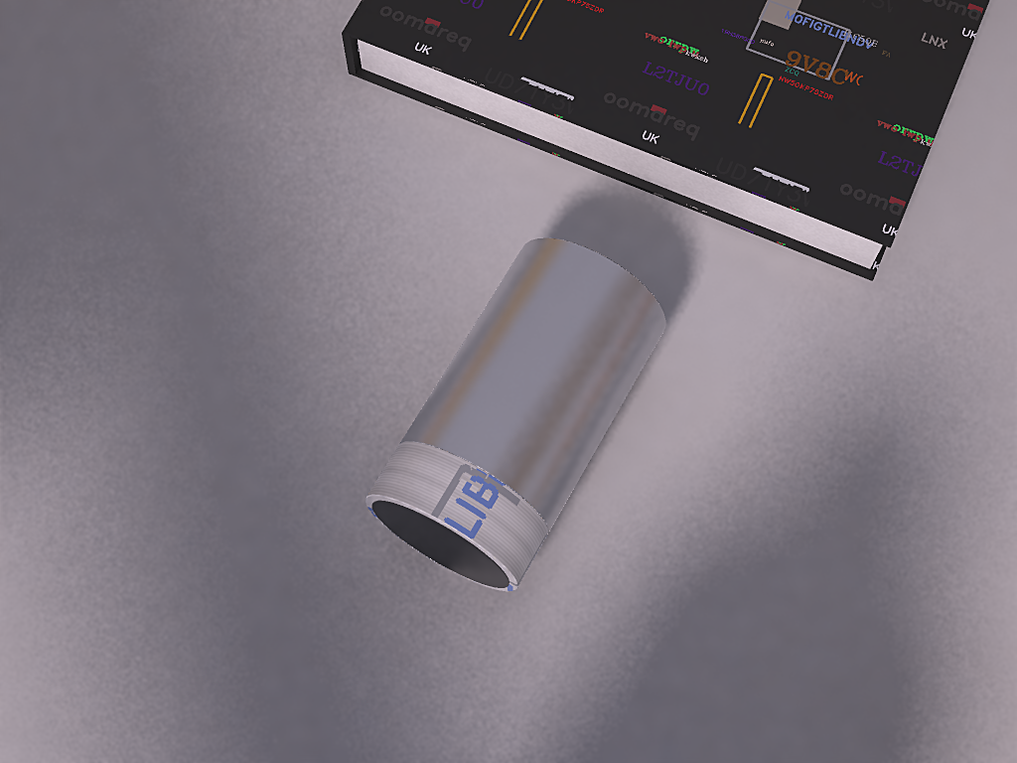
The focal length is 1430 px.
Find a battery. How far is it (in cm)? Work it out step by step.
Position in the image: (518, 412)
Edge pixels: (431, 560), (605, 256)
Size in the image = √((605 − 431)² + (560 − 256)²) = 350 px
Physical size ≈ 6.7 cm
Distance from the camera = focal length × physical size ÷ size in the image = 1430 × 6.7 ÷ 350 = 27.4 cm
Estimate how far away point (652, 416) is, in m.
0.294
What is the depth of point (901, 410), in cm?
29.5
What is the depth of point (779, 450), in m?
0.292
